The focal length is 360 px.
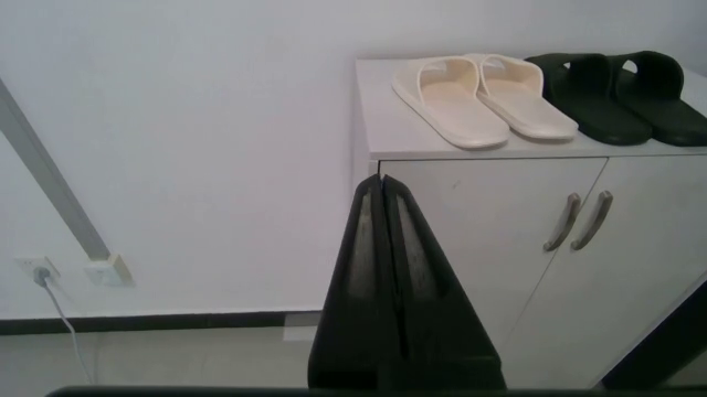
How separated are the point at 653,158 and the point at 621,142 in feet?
0.13

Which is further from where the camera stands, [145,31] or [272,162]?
[272,162]

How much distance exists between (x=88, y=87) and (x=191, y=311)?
1.672 ft

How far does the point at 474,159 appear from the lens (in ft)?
0.97

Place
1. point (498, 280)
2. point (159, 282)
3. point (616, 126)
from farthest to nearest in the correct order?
point (159, 282) > point (498, 280) > point (616, 126)

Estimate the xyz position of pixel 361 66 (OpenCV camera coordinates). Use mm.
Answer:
(15, -172, 447)

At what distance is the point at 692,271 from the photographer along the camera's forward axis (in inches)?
16.80

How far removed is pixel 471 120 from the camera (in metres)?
0.31

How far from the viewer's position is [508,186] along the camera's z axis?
0.32m

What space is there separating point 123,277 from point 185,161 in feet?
1.07

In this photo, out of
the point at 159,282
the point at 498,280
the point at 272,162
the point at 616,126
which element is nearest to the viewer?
the point at 616,126

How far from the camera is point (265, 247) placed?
2.215 feet

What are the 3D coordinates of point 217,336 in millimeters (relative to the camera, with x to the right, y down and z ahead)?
(-304, 305, 811)

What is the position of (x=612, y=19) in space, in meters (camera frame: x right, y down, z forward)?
(0.356, -0.250, 0.472)

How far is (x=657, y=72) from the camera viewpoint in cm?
35.9

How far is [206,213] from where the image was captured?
61.4cm

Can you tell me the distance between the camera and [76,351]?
2.548ft

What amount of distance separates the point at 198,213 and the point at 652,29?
29.20 inches

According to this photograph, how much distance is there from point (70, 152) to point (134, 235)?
0.575ft

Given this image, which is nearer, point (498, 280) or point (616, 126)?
point (616, 126)

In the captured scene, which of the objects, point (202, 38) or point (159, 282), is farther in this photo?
point (159, 282)

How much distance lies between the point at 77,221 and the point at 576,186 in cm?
72.3

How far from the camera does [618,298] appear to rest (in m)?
0.46
